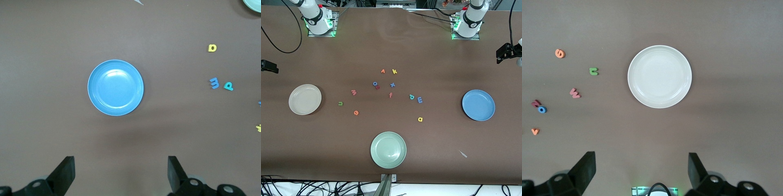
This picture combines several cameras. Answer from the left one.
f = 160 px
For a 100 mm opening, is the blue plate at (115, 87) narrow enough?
No
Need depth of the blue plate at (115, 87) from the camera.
About 572 mm.
